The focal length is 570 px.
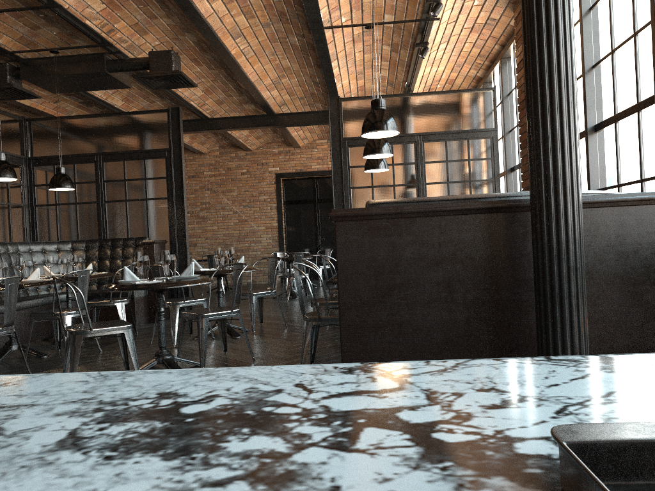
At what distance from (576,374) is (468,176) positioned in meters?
7.97

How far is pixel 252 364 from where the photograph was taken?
4.80m

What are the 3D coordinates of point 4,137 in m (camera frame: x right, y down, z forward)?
(-4.55, -1.52, 7.97)

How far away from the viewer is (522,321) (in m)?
2.61

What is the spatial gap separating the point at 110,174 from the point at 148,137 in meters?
0.79

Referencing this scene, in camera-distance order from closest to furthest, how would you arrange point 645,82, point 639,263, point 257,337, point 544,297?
point 544,297 → point 639,263 → point 645,82 → point 257,337

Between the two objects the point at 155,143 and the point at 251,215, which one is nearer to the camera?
the point at 155,143

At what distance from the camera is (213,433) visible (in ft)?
1.01

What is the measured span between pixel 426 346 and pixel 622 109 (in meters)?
2.99

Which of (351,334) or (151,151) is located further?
(151,151)

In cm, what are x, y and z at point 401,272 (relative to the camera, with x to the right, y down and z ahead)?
(35, 13, 265)

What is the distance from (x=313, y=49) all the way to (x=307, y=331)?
4580 mm

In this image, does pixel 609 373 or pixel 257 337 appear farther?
pixel 257 337

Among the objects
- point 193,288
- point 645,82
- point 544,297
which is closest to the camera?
point 544,297

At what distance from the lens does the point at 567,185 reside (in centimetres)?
228

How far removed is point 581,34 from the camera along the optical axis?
4.96m

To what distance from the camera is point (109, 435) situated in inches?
12.3

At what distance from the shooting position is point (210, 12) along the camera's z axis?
614 centimetres

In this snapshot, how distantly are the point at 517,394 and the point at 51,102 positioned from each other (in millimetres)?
10796

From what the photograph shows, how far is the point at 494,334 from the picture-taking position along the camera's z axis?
2.63m

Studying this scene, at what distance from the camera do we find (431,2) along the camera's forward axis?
577 cm

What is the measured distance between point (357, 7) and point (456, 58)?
268 centimetres

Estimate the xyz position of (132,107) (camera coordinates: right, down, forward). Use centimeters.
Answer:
(-347, -246, 1007)
